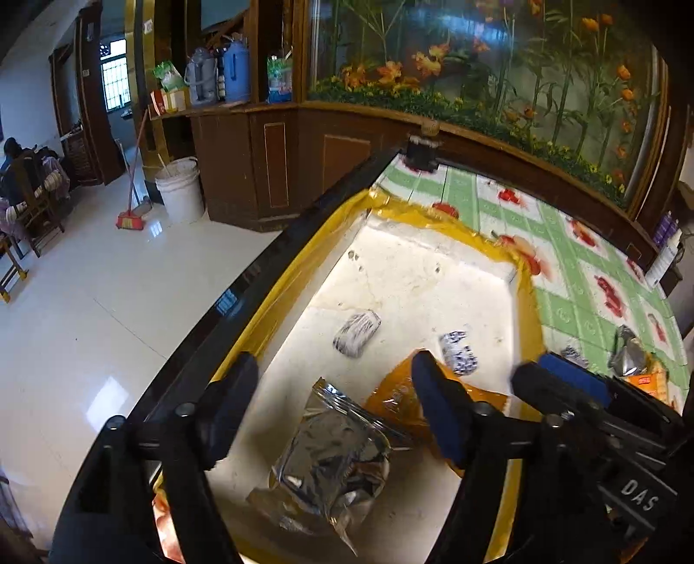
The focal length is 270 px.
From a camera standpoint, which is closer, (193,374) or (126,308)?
(193,374)

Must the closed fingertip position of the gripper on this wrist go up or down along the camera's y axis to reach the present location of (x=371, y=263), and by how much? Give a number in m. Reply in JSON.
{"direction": "up", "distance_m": 0.054}

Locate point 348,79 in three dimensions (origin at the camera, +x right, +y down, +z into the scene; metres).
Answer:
(0.067, -0.943, 0.963)

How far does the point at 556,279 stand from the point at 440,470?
291 millimetres

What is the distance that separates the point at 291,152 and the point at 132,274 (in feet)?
3.777

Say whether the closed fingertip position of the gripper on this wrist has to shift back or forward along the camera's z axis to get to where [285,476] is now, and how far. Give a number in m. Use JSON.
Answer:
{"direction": "back", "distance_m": 0.022}

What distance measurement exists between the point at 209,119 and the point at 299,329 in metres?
1.398

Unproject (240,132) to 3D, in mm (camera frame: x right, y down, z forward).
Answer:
(-458, -744, 1097)

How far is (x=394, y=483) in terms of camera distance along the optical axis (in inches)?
4.95

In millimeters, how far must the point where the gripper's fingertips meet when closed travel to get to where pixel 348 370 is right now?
55

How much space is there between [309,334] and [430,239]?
159 millimetres

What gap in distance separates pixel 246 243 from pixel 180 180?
0.607 m

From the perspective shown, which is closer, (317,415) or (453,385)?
(453,385)

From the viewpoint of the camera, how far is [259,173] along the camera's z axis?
4.167ft

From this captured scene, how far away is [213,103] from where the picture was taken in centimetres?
110.0

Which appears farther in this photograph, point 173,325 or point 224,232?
point 224,232

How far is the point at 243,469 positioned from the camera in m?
0.126

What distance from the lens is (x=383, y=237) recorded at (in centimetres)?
27.5

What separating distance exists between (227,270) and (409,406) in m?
1.316

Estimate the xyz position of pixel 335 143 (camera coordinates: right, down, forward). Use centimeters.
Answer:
(1.0, -67.2, 114.9)

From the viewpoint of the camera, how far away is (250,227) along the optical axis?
151.5 cm

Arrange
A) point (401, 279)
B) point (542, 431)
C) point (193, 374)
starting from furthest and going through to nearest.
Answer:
1. point (401, 279)
2. point (193, 374)
3. point (542, 431)

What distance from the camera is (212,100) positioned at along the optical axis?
3.570 ft

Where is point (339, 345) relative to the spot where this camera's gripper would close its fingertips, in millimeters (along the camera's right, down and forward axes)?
(4, 9, 61)

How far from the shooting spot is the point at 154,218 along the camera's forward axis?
164.5 cm

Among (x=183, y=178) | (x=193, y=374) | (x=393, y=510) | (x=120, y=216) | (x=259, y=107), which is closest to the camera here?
(x=393, y=510)

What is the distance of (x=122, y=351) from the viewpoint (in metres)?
0.927
